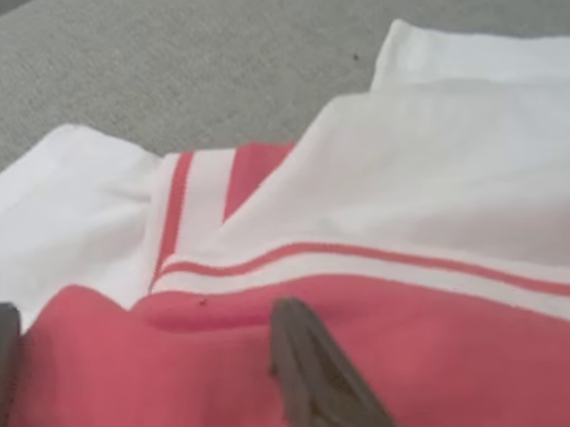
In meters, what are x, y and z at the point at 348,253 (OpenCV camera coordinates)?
(0.012, 0.008, 0.128)

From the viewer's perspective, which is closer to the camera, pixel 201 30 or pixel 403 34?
pixel 403 34

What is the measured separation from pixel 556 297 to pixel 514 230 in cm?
1.4

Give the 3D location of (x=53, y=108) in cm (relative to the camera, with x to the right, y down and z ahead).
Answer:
(-7.5, -3.5, 20.2)

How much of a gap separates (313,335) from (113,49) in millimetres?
163

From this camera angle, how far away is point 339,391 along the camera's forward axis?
83 millimetres

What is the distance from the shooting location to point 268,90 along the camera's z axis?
196 mm

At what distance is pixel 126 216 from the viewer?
147mm

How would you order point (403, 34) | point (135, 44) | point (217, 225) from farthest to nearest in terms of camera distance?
point (135, 44) > point (403, 34) > point (217, 225)

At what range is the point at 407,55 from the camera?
0.621 ft

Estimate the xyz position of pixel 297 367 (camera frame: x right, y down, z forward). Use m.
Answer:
(0.002, 0.021, 0.087)

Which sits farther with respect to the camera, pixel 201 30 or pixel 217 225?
pixel 201 30

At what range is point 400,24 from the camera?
19.6 centimetres

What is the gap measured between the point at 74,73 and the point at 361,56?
0.311 feet

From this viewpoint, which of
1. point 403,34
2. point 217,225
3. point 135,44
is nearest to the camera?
point 217,225

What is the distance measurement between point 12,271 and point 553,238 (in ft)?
0.382

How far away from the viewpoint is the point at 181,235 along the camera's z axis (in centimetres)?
13.8

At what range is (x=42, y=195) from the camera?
0.533 feet

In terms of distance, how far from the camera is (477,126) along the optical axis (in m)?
0.148

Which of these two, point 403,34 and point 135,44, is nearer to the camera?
point 403,34

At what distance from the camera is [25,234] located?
6.06 inches

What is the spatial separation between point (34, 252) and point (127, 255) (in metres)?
0.026

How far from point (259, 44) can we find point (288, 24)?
0.014 meters
